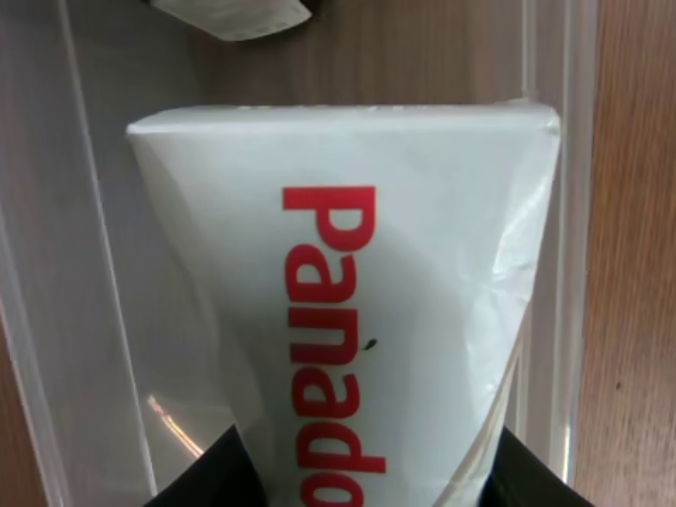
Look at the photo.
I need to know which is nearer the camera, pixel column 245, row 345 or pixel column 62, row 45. That's pixel column 245, row 345.
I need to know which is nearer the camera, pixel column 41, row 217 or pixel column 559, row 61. That's pixel column 559, row 61.
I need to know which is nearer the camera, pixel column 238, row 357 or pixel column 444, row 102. That's pixel column 238, row 357.
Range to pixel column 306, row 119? Its depth is about 0.056m.
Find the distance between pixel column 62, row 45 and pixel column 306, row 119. Around 0.202m, point to point.
